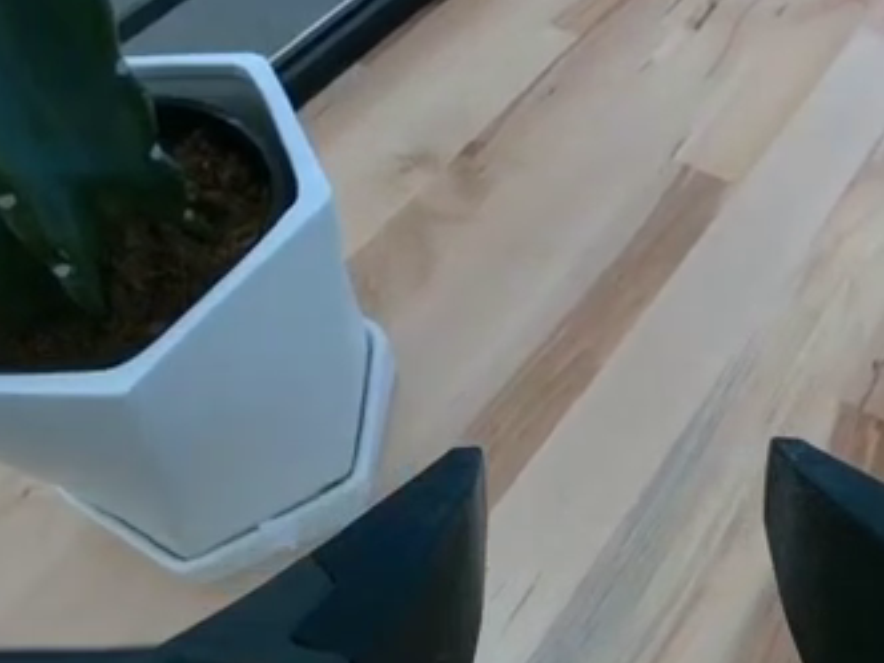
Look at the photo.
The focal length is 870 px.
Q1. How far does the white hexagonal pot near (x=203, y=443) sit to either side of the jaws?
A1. Left by 10.7 cm.

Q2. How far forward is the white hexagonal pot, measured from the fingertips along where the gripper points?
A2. 12.3 cm.

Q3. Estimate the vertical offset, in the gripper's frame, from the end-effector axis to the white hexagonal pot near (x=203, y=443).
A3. Down by 5.8 cm.

